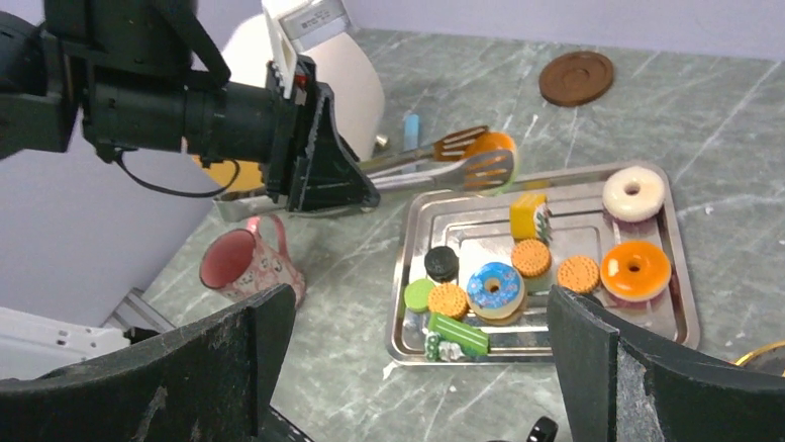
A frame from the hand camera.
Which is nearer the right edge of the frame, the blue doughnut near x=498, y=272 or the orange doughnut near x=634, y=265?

The orange doughnut

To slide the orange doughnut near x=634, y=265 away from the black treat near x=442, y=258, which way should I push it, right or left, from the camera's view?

Right

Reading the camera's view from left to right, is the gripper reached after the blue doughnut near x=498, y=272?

No

